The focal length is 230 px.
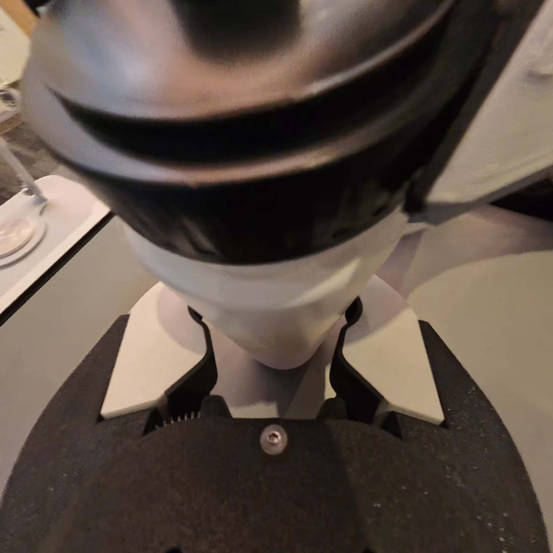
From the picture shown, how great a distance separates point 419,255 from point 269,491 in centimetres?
26.7

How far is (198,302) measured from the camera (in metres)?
0.064

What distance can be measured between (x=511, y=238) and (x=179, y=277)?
34.2 cm

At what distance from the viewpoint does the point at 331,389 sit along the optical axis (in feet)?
0.647

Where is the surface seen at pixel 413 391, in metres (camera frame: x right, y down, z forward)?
(0.037, 0.031, 0.063)

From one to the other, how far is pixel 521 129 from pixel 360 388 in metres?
0.062

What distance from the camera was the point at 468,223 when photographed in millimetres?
265

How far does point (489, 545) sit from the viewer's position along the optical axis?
0.038 m

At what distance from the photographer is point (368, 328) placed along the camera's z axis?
83mm

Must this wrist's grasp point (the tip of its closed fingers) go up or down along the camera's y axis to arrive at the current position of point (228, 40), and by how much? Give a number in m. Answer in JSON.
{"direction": "up", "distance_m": 0.026}

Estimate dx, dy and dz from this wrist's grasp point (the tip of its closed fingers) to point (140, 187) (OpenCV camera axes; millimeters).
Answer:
(-19, -5, -110)

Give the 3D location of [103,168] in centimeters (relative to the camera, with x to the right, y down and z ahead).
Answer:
(-2.5, -1.6, 3.3)

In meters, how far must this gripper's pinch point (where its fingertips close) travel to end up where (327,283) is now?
0.087

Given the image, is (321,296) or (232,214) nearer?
(232,214)

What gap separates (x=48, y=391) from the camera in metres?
0.215

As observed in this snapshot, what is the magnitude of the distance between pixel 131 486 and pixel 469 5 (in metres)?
0.094

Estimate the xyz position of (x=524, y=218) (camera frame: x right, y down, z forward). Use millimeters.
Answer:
(280, -65, 261)

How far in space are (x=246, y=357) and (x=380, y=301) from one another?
15.3cm

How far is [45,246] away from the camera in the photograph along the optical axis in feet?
0.970

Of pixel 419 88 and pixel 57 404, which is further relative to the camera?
pixel 57 404

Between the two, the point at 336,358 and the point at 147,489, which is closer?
the point at 147,489

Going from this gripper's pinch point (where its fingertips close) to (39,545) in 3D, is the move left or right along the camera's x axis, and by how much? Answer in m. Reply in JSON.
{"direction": "left", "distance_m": 0.039}

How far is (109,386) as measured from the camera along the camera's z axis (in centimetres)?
6.2

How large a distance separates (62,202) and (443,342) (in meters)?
0.463

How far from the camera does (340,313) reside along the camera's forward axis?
9.1 cm
